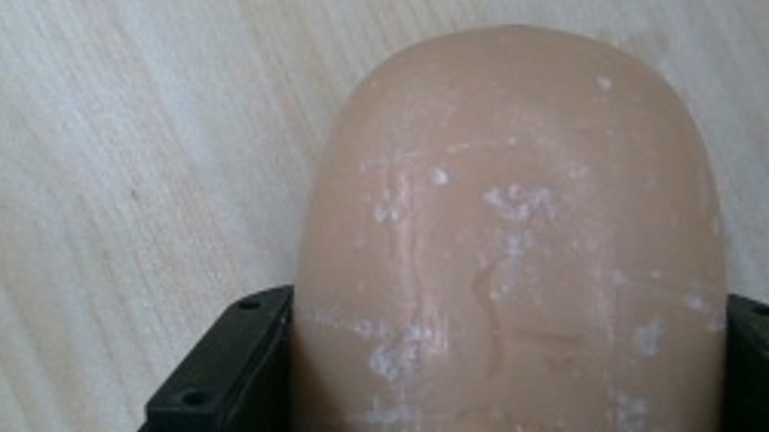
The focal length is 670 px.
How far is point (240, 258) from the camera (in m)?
0.119
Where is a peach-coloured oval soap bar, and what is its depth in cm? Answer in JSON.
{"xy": [510, 320], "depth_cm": 7.1}
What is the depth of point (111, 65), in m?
0.118
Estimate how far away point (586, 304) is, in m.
0.072
